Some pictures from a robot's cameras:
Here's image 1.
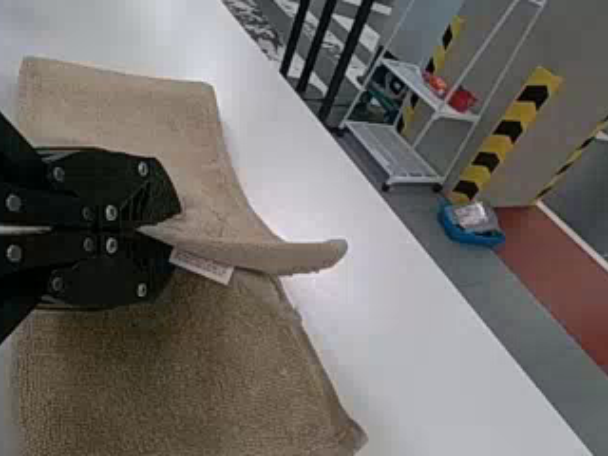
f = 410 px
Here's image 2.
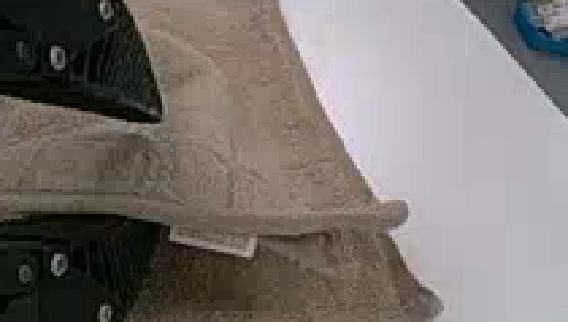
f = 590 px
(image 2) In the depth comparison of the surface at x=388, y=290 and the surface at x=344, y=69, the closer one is the surface at x=388, y=290.
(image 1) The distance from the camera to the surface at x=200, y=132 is 0.419 m.
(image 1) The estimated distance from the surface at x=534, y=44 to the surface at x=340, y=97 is 1.273 m.
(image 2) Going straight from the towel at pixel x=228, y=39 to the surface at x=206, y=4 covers 0.033 m.
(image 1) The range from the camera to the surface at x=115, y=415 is 0.222 m.
